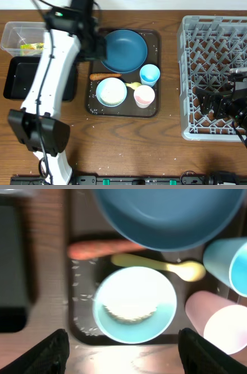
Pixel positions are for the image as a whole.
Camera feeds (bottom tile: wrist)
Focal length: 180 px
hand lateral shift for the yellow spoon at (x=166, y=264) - 72 mm right
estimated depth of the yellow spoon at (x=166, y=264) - 294 mm
